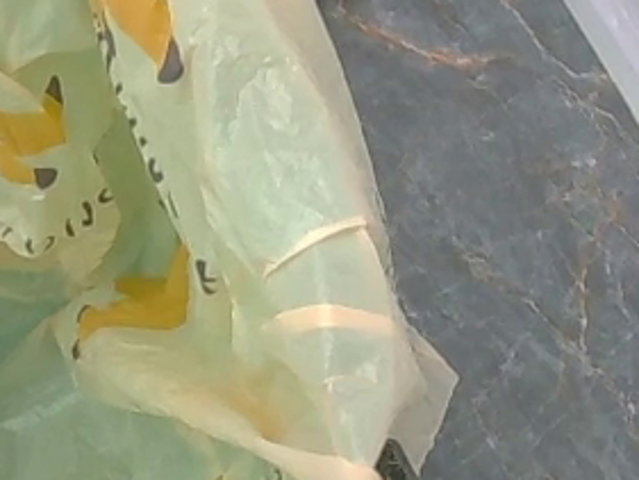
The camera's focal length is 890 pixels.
* **the point at <233, 210> distance from the point at <451, 3> (millimetres):** 380
* **the point at <487, 396> distance from the point at <3, 153> (millimetres):** 265
* **the point at <69, 246> distance from the point at <501, 346> (millimetres):** 237
